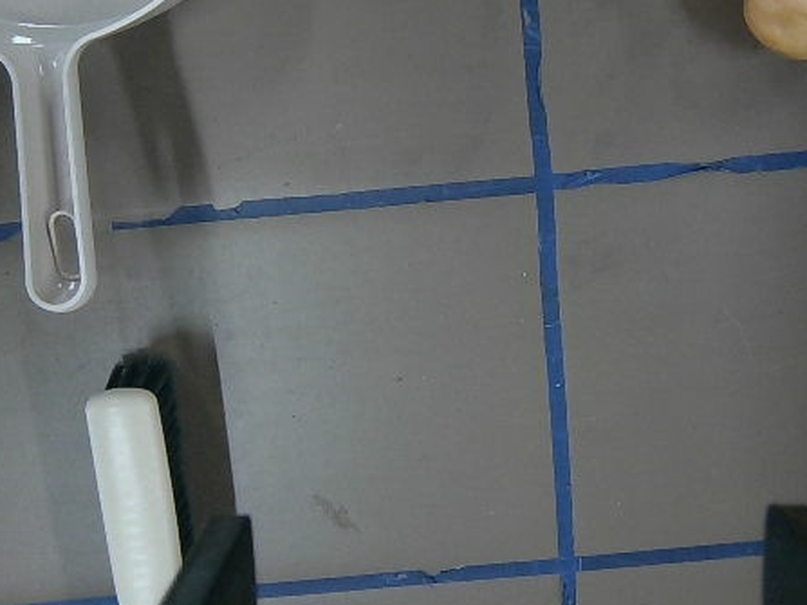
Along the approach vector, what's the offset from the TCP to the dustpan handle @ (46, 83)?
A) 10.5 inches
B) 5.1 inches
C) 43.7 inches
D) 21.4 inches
A) 10.5 inches
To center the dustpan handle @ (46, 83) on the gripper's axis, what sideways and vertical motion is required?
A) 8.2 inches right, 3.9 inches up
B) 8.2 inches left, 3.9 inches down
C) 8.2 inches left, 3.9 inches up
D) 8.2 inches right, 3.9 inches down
C) 8.2 inches left, 3.9 inches up
